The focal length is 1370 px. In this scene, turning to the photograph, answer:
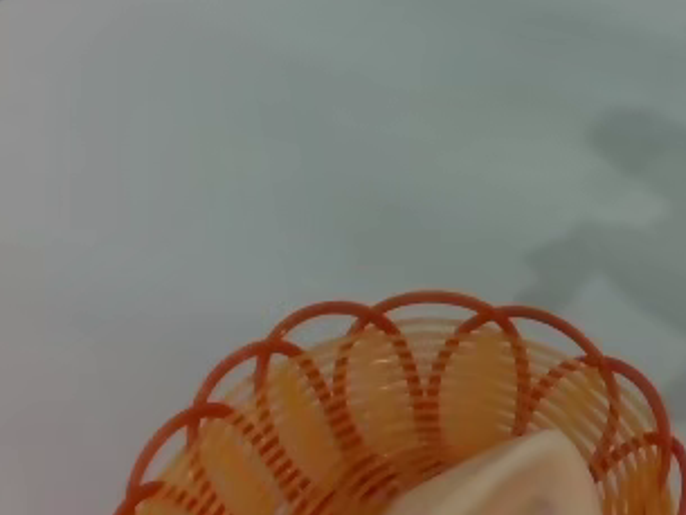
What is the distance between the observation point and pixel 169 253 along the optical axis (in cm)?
50.0

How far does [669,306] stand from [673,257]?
3.3 cm

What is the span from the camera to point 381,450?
1.398ft

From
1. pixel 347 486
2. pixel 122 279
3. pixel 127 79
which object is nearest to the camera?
pixel 347 486

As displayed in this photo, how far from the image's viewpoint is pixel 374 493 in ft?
1.358

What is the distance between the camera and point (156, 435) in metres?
0.413

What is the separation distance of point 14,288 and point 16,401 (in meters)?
0.055

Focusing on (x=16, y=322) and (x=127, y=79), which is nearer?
(x=16, y=322)

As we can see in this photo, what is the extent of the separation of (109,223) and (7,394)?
9.5 centimetres

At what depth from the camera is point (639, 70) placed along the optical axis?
2.168ft

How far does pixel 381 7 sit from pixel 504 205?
0.566 ft

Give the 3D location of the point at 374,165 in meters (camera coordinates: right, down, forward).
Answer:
(0.013, -0.038, 0.564)

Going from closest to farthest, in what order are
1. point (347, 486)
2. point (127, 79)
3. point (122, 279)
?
point (347, 486) → point (122, 279) → point (127, 79)

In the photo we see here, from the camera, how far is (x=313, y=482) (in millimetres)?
413

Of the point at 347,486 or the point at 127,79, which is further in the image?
the point at 127,79

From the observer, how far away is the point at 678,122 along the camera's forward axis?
2.046 ft

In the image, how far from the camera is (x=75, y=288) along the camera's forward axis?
478 millimetres

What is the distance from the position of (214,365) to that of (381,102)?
193 millimetres

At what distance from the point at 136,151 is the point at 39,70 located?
0.072 metres

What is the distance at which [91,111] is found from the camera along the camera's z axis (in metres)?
0.570

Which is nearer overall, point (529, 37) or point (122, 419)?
point (122, 419)

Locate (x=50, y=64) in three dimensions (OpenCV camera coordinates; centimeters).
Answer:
(-12.4, -8.3, 59.7)

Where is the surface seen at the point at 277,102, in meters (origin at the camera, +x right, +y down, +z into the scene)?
(-0.028, -0.067, 0.595)
